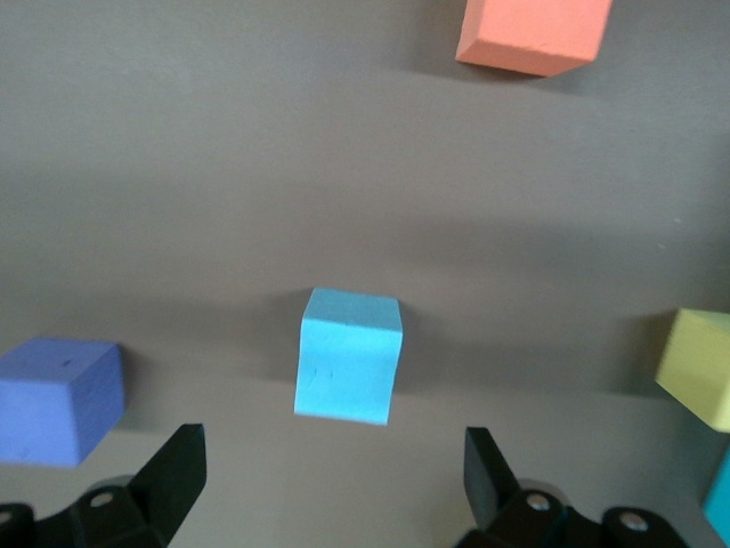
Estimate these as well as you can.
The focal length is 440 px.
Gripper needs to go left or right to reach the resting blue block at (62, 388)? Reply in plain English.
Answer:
For the resting blue block at (62, 388), it's left.
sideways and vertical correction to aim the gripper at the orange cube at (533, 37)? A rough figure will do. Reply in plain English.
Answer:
Jog 9 centimeters right and 17 centimeters up.
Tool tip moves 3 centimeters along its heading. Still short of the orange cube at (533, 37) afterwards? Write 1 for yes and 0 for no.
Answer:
1
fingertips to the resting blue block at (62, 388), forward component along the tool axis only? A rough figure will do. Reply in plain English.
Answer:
Around 10 centimeters to go.
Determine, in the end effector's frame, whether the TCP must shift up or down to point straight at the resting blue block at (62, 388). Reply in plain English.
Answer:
Go down.
